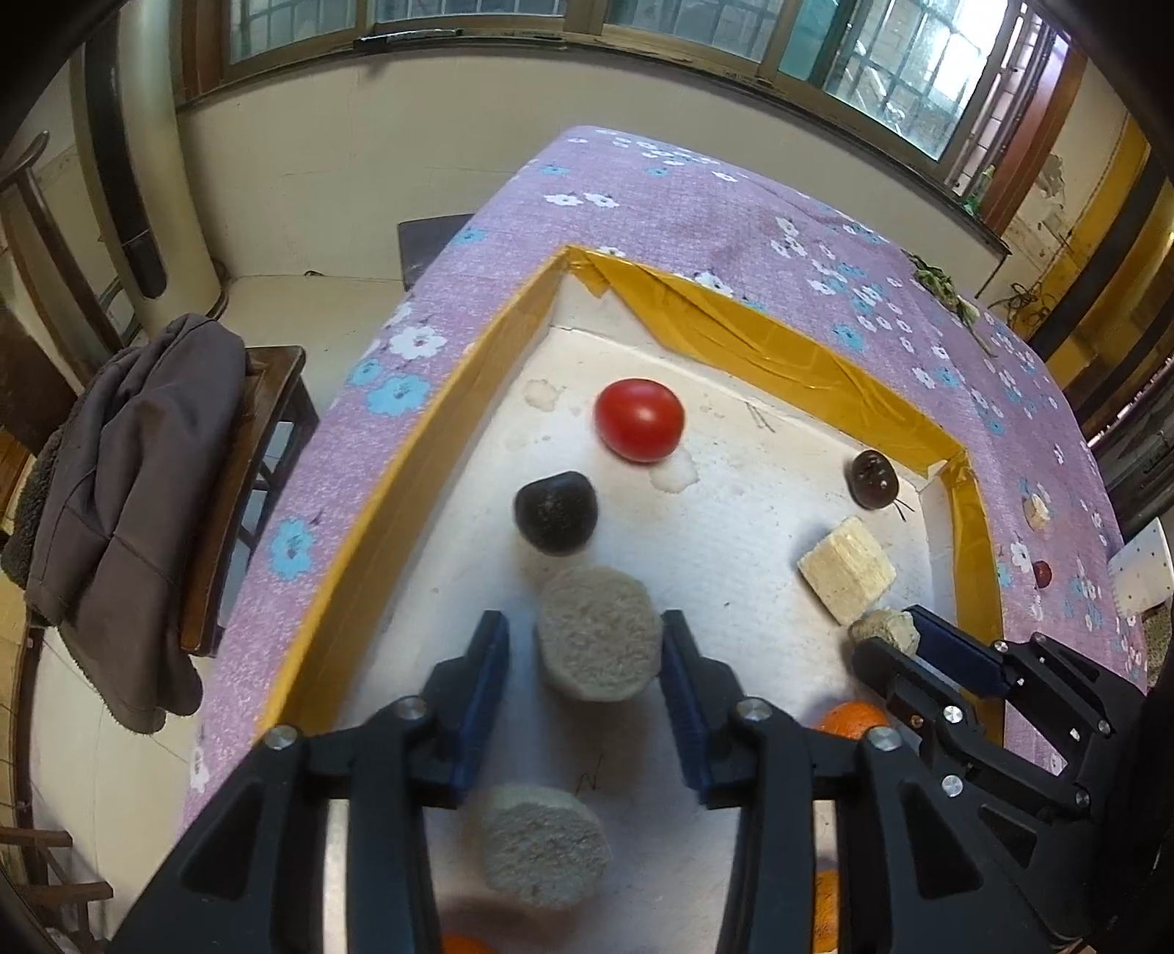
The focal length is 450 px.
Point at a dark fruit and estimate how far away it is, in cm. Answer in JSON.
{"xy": [556, 511], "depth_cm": 13.0}
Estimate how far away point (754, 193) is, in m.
0.354
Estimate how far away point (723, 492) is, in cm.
16.9
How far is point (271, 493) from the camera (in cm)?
54.0
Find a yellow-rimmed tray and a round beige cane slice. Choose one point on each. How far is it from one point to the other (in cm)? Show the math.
Yellow-rimmed tray: pixel (778, 353), depth ≈ 17.8 cm
Round beige cane slice: pixel (599, 635), depth ≈ 10.1 cm
Offset in the image plane ≈ 12.9 cm
Depth offset = 17.8 − 10.1 = 7.7 cm
Distance = √(offset in the image plane² + depth offset²) = √(12.9² + 7.7²) = 15.0 cm
